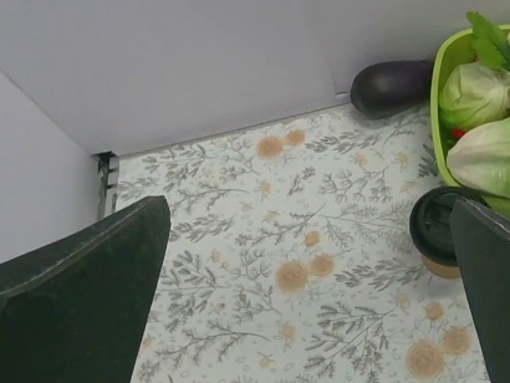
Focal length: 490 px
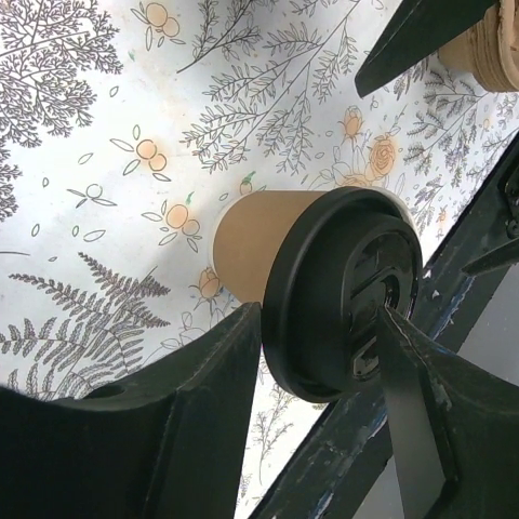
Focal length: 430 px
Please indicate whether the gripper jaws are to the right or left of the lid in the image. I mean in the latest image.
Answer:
Left.
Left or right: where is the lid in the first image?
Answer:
Right.
